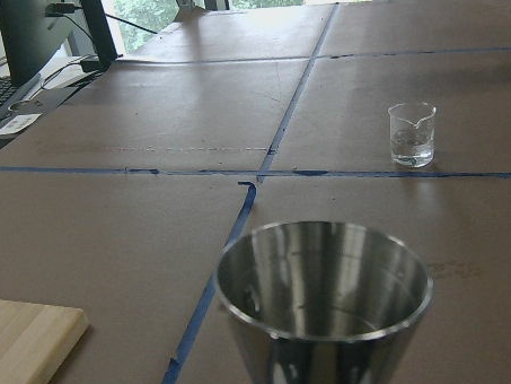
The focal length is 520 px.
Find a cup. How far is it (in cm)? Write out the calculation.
Location: (416, 156)
Opposite edges: (390, 134), (433, 134)
Size in pixels = 433 - 390 = 43 px
True size ~ 4.5 cm
Depth = focal length * true size / size in pixels = 520 * 4.5 / 43 = 54.4 cm
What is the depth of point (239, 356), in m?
0.379
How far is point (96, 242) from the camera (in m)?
0.523
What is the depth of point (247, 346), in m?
0.177
